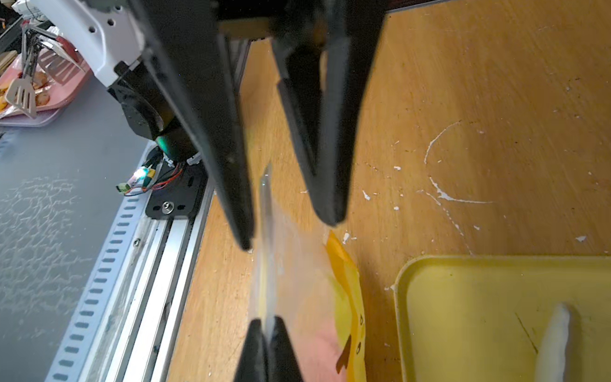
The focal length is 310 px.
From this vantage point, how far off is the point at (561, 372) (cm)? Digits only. 24.8
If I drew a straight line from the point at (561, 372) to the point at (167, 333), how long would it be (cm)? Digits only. 30.7
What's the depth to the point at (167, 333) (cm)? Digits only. 30.3
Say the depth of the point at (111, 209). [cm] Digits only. 39.3
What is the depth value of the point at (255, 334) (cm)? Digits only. 8.9
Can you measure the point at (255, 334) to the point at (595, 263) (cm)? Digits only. 29.5
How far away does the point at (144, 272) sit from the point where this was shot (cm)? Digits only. 33.8
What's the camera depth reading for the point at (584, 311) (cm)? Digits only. 26.3
